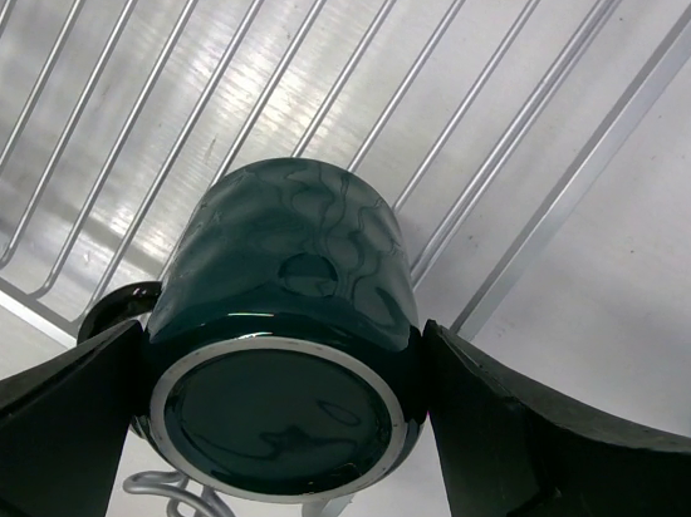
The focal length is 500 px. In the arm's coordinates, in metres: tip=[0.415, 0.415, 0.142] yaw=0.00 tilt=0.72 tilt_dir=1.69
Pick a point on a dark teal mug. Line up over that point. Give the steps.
Dark teal mug: at (289, 314)
Where the gripper would land: (281, 333)
Offset right in the image: about 0.007 m
Offset up in the image: about 0.015 m
Image right, in the arm's axes = (cos(yaw), sin(yaw)) = (cos(0.00), sin(0.00)) = (1.000, 0.000)
Image up, in the arm's axes = (-sin(yaw), cos(yaw)) = (0.000, 1.000)
Move = offset right * image right + offset up * image up = 0.007 * (1.000, 0.000) + 0.015 * (0.000, 1.000) = (0.007, 0.015) m
Goal = tip + move = (0.415, 0.415) + (0.007, 0.015) = (0.422, 0.430) m
Length of the move = sqrt(0.007^2 + 0.015^2) = 0.017 m
Lined up to begin with (within 0.02 m)? 0.017 < 0.02, so yes
